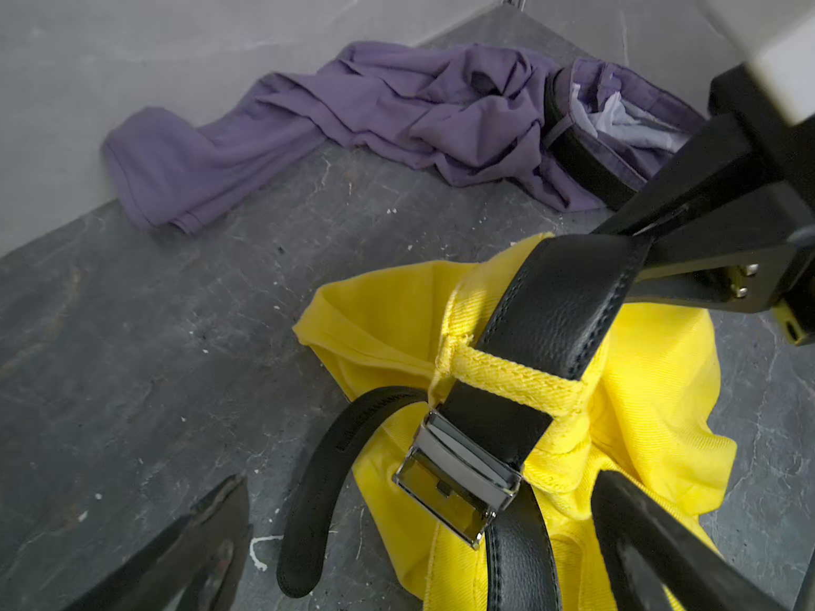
<question>How should the TCP move, along its own three axes, to reach the black belt near 562,298? Report lengths in centimeters.</question>
<answer>4.6 right, then 3.6 up, then 4.3 forward</answer>
